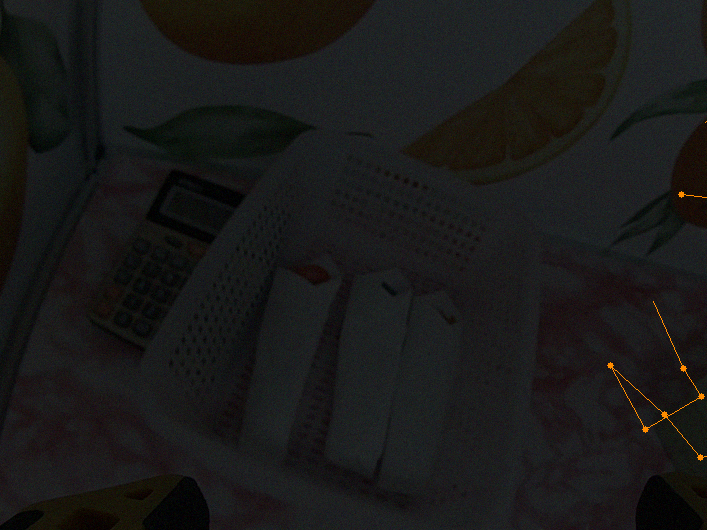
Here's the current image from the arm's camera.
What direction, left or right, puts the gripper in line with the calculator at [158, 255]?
left
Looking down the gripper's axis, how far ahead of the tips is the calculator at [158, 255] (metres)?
0.332
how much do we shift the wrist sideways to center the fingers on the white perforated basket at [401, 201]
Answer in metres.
0.005 to the right
